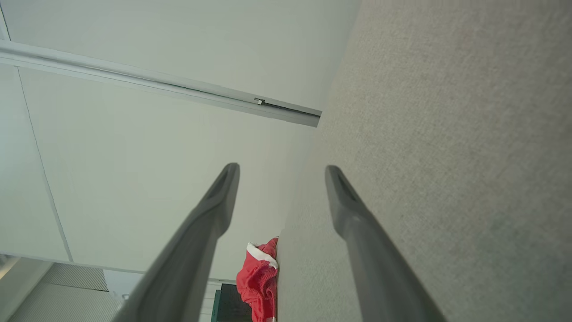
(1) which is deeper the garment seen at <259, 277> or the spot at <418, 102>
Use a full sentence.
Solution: Comparing the garment seen at <259, 277> with the spot at <418, 102>, the object at greater depth is the garment seen at <259, 277>.
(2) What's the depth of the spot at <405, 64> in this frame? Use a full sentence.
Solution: The spot at <405, 64> is at a depth of 208 millimetres.
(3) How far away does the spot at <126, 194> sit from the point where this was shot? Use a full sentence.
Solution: The camera depth at the spot at <126, 194> is 899 millimetres.
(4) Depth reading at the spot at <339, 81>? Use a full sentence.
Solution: The distance from the camera to the spot at <339, 81> comes out to 378 millimetres.
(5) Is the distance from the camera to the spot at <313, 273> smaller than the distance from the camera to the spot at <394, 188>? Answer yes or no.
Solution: no
